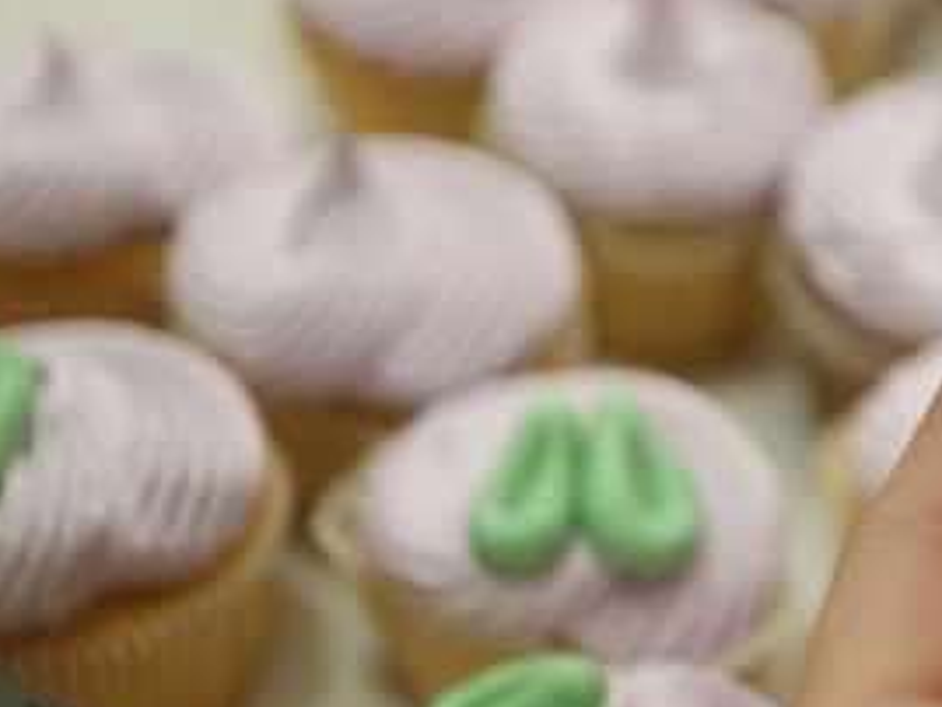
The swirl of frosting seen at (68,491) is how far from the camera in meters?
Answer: 0.512
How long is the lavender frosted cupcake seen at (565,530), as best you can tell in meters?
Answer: 0.067
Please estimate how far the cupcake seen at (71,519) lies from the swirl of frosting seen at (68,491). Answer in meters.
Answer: 0.004
